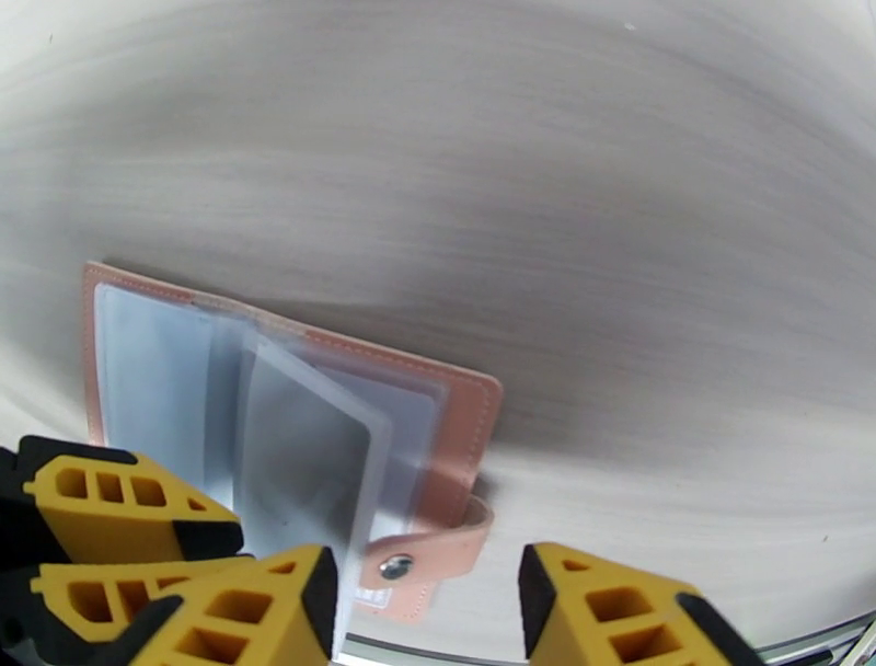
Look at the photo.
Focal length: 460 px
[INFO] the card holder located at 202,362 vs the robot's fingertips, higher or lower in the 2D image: higher
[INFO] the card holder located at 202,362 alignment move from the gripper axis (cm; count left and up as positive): (+7.8, +1.6)
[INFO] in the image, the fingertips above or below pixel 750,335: below
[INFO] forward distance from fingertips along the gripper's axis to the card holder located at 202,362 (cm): 5.9
